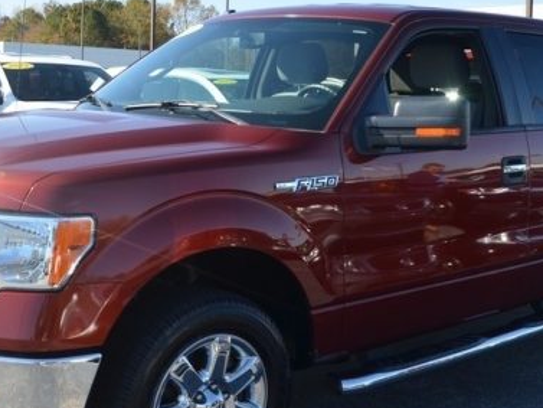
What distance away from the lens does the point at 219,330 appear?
139 inches

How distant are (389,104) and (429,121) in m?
0.43

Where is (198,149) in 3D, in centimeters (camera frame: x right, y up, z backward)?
(-29, 21, -363)

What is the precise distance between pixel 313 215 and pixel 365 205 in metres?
0.30

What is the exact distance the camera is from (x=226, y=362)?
3616 millimetres

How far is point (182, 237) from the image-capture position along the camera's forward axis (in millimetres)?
3352

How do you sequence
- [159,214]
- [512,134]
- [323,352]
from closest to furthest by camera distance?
[159,214] < [323,352] < [512,134]

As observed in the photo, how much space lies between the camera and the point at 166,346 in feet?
10.9

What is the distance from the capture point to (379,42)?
14.1 ft

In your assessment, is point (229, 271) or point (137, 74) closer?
point (229, 271)

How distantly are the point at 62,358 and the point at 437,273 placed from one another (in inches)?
76.5

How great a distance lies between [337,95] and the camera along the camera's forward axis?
4103 mm

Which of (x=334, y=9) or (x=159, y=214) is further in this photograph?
(x=334, y=9)

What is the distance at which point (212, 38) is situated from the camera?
196 inches

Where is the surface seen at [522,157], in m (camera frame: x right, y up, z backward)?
(1.28, 0.24, -4.80)

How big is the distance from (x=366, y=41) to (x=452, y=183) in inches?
30.7

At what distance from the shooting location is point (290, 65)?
4426 mm

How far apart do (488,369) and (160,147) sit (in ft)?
9.29

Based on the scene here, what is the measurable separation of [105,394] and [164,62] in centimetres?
215

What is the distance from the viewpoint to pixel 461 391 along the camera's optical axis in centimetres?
513

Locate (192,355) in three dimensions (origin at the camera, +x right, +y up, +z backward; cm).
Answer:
(-30, -56, -353)

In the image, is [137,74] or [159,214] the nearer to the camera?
[159,214]

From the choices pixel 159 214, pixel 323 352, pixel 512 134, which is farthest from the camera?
pixel 512 134
